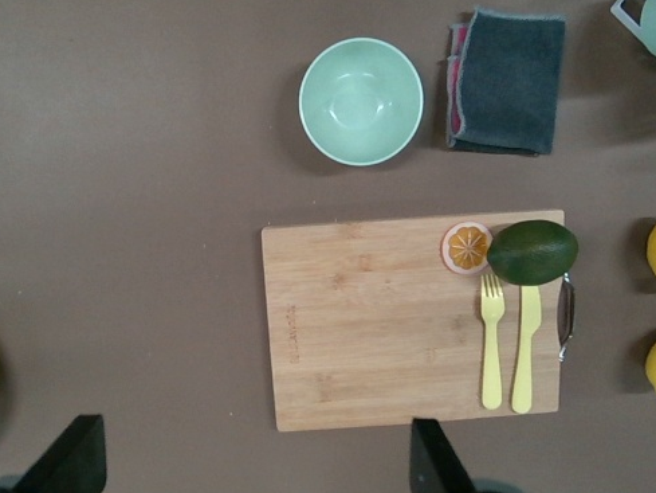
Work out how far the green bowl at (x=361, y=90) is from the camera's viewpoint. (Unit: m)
About 0.534 meters.

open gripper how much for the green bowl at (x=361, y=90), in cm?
About 12.0 centimeters.

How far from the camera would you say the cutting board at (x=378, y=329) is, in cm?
About 58.0 centimeters.

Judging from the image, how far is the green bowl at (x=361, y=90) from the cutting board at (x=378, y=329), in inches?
About 10.2 inches.

